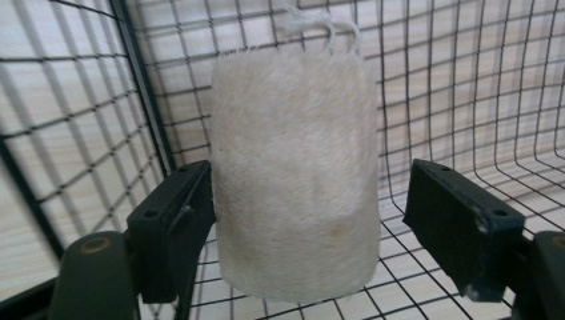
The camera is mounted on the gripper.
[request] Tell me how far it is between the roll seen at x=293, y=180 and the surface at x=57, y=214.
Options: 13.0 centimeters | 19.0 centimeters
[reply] 13.0 centimeters
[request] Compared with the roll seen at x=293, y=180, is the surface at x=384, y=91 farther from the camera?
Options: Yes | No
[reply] Yes
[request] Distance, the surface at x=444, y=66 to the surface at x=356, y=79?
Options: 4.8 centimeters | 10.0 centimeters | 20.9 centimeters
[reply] 10.0 centimeters
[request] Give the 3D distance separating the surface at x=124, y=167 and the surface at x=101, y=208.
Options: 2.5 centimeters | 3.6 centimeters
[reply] 2.5 centimeters
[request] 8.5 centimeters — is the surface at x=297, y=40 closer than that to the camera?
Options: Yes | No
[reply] No
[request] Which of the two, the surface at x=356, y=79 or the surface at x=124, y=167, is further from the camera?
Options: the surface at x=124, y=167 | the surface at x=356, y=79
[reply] the surface at x=124, y=167
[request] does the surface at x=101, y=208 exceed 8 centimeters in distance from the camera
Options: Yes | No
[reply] Yes
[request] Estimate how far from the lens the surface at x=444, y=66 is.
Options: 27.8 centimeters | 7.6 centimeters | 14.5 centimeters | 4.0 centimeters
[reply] 14.5 centimeters
